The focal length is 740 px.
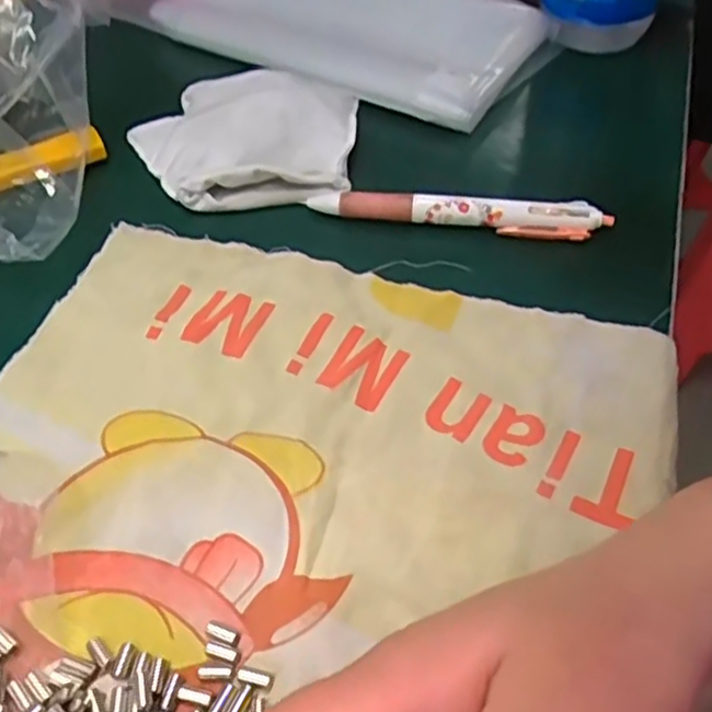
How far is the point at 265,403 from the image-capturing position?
0.290 metres

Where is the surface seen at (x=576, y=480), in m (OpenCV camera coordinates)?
(0.079, 0.045, 0.267)

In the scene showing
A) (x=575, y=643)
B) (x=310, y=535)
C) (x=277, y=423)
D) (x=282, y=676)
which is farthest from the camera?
(x=277, y=423)

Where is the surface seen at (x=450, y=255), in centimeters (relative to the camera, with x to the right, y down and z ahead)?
(4.4, -4.6, 34.4)

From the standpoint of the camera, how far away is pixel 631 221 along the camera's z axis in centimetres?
37.0

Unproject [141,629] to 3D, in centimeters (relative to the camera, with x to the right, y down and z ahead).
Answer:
(-6.8, 8.7, 23.5)

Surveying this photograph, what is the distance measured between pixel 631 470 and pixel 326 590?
11.9 cm

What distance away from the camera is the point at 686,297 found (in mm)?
1049

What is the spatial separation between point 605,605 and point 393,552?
0.298 ft

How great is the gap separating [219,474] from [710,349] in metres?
1.017

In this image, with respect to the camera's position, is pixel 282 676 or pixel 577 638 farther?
pixel 282 676

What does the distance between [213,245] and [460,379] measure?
134 mm

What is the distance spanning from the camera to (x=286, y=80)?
1.294 ft

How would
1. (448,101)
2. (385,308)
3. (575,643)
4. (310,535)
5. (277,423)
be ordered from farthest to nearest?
1. (448,101)
2. (385,308)
3. (277,423)
4. (310,535)
5. (575,643)

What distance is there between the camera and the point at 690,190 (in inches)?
49.28

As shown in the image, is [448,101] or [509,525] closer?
[509,525]

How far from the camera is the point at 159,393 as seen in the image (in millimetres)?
293

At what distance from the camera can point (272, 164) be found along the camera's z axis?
0.365 m

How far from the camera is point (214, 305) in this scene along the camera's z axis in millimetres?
323

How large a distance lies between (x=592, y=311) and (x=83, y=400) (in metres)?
0.213

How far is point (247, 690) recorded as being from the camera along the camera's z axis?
220 millimetres

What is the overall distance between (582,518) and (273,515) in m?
0.107

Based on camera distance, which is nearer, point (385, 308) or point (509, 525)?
point (509, 525)
